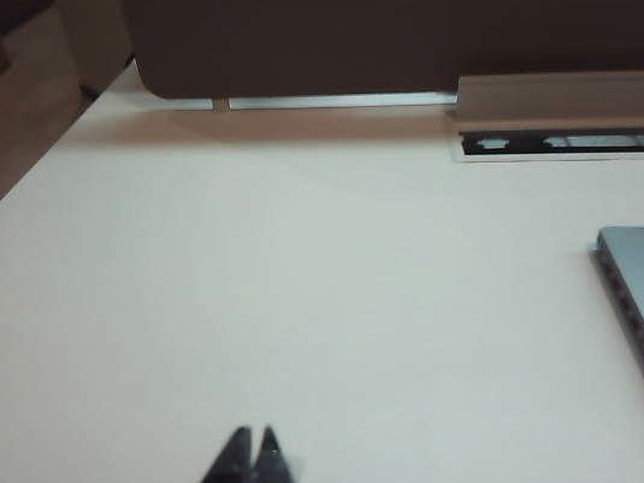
### what is distance of pixel <243, 249> to the camera
[1] 0.15 m [2] 0.23 m [3] 0.34 m [4] 0.51 m
4

### i need the depth for pixel <577, 104>
[1] 0.68 m [2] 0.44 m
1

### What's the depth to pixel <223, 159>?
[1] 0.65 m [2] 1.07 m
1

### is pixel <19, 225> more distant from the lens than pixel <120, 345>
[1] No [2] Yes
2

### Where along the depth axis is pixel <255, 116>, counting from the camera?
[1] 0.20 m [2] 0.75 m [3] 1.43 m [4] 0.39 m
2

### Camera-to-pixel <550, 70> range?
[1] 0.69 m [2] 0.16 m [3] 0.08 m [4] 0.33 m
1

